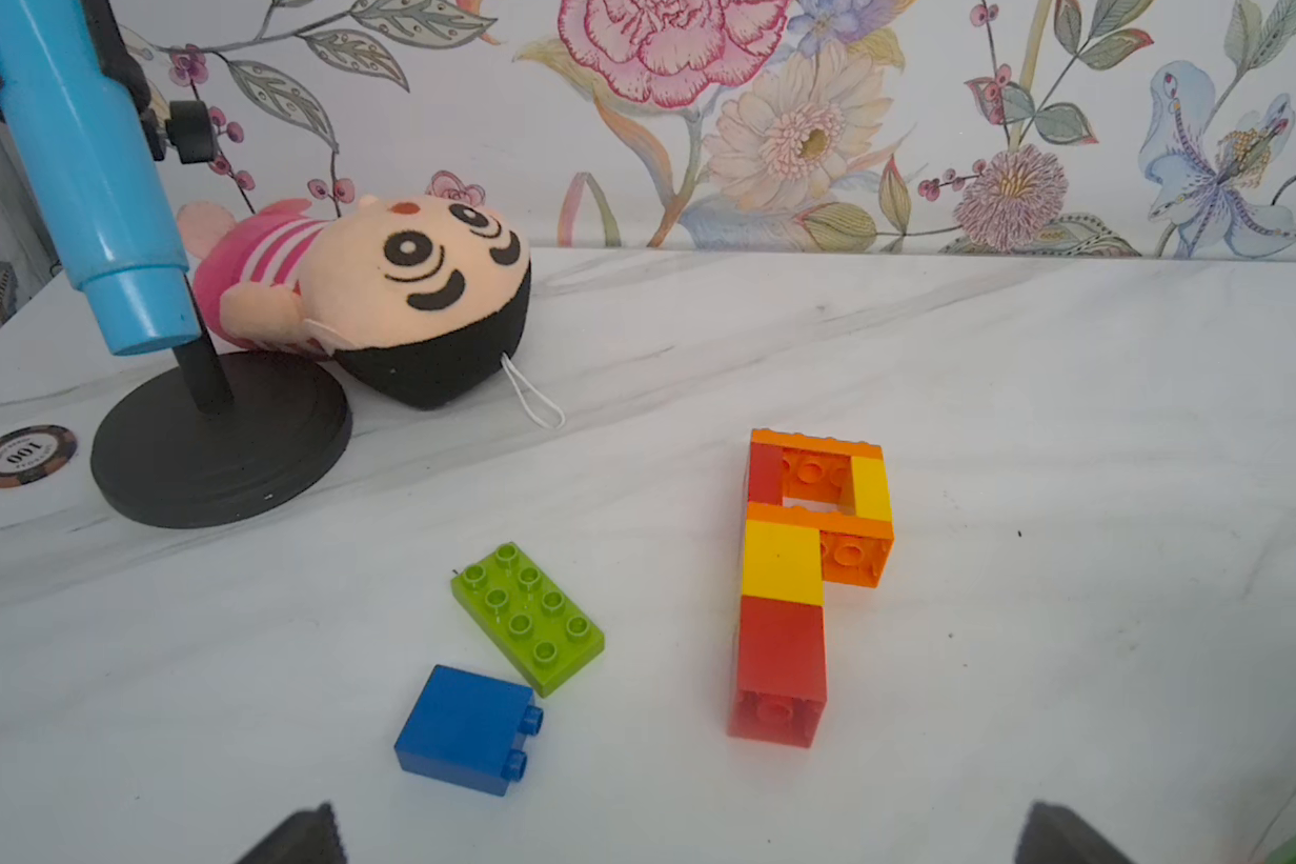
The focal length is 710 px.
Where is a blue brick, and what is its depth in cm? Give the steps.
Location: (471, 718)
Edges: (411, 713), (518, 742)
Apparent span = √((518 - 411)² + (742 - 713)²) = 111 px
Actual span ≈ 3.9 cm
Distance = focal length · actual span / apparent span = 710 · 3.9 / 111 = 24.9 cm
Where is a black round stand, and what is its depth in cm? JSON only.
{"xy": [225, 437], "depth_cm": 33.6}
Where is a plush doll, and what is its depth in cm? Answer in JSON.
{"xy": [393, 288], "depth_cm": 32.8}
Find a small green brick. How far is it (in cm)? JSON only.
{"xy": [534, 621], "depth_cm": 28.1}
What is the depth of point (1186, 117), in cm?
56.0
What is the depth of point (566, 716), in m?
0.27
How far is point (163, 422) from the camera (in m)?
0.34
